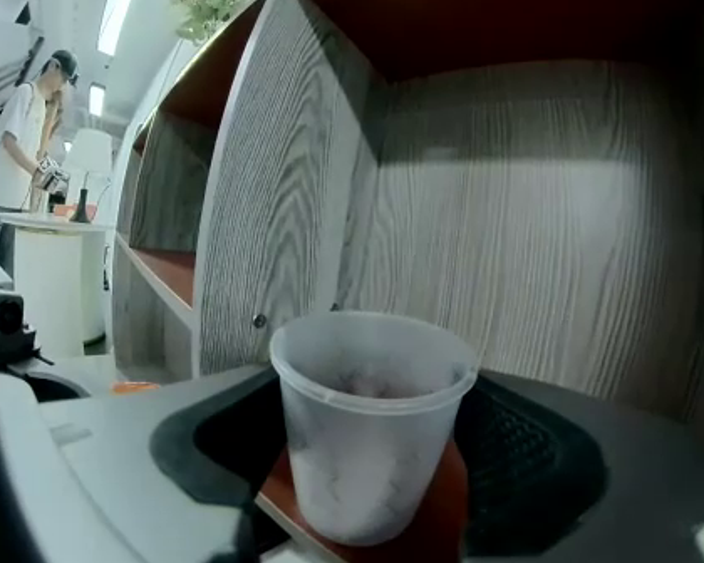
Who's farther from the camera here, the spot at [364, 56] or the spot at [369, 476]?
The spot at [364, 56].
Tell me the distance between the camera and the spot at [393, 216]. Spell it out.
Eight inches.
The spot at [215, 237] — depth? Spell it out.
Four inches.
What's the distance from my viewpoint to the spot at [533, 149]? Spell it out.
Five inches.
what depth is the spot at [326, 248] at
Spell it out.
Seven inches.
